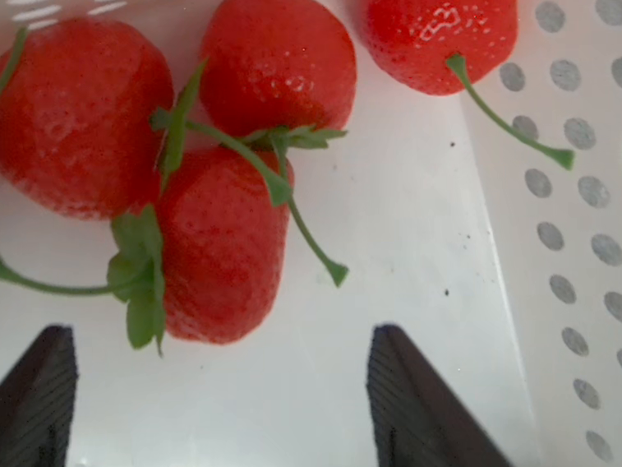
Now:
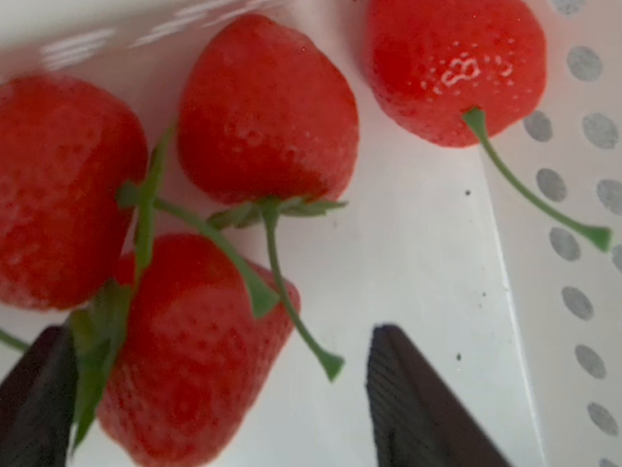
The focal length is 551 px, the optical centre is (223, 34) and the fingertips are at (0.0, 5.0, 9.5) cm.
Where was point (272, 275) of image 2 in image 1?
[286, 189]
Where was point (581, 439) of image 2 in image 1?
[557, 364]
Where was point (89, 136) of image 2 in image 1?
[129, 63]
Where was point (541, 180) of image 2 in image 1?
[517, 125]
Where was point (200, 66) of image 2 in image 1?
[218, 16]
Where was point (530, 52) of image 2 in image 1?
[503, 3]
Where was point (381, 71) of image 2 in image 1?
[374, 25]
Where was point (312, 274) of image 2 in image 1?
[316, 209]
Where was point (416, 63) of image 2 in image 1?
[404, 13]
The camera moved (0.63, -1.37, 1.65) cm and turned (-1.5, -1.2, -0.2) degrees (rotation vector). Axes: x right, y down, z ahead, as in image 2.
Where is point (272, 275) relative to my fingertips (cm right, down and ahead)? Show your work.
Match in image 1: (286, 189)
Lens distortion: small
With the camera's turn undone = (286, 189) rotated by (1.5, 1.2, 0.2) degrees = (297, 174)
Shift in y = 174 − 275 = -101 px
Pixels from centre = 174 − 34 = 140 px
Depth = (focal length × move down − pixels from centre × move ahead) ÷ shift = (551 × (-1.37) − 140 × 1.65) ÷ (-101) = (-754.87 − 231) ÷ (-101) = -985.87 ÷ (-101) = 9.8 cm
Right of the camera ≈ 0.9 cm
Down from the camera ≈ 4.0 cm
Offset = (right, down, depth) − fingertips = (0.9, 4.0, 9.8) − (0.0, 5.0, 9.5) = (0.9, -1.0, 0.3) cm
Between the fingers? maybe
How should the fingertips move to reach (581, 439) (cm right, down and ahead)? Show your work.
Match in image 1: (557, 364)
Lens distortion: small
With the camera's turn undone = (557, 364) rotated by (1.5, 1.2, 0.2) degrees = (567, 350)
Shift in y = 350 − 439 = -89 px
Pixels from centre = 350 − 34 = 316 px
Depth = (focal length × move down − pixels from centre × move ahead) ÷ shift = (551 × (-1.37) − 316 × 1.65) ÷ (-89) = (-754.87 − 521.4) ÷ (-89) = -1276.27 ÷ (-89) = 14.3 cm
Right of the camera ≈ 9.3 cm
Down from the camera ≈ 9.8 cm
Offset = (right, down, depth) − fingertips = (9.3, 9.8, 14.3) − (0.0, 5.0, 9.5) = (9.3, 4.8, 4.8) cm
Between the fingers? no
